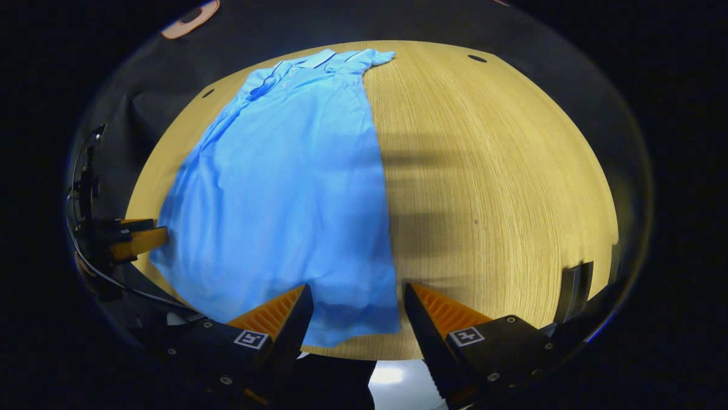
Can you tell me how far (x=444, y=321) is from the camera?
0.274 ft

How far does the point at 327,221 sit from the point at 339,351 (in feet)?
0.411

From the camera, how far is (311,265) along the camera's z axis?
14.4 cm

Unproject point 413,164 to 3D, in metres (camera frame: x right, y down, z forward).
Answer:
(0.046, -0.043, 0.176)

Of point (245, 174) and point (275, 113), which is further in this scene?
point (275, 113)

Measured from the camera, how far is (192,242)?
0.162 m

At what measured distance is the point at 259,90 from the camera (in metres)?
0.265

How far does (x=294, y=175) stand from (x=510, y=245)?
213mm

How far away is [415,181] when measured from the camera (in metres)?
0.167

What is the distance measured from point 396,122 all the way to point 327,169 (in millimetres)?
101

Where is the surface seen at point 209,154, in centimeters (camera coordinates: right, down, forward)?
(-22.7, -8.5, 21.9)

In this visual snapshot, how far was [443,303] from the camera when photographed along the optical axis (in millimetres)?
103

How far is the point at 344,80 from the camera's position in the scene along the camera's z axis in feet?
0.802

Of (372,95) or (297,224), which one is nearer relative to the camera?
(297,224)

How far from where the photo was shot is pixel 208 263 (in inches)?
5.96

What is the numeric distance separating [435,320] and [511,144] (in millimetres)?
221

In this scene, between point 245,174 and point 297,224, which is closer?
point 297,224

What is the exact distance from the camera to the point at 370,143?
0.185 m

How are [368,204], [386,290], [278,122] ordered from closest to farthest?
[386,290] < [368,204] < [278,122]

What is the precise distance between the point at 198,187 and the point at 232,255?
0.130m

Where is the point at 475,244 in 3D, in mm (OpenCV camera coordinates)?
(90, 36, 138)

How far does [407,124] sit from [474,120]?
0.296ft

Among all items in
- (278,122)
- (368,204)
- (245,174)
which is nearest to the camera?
(368,204)
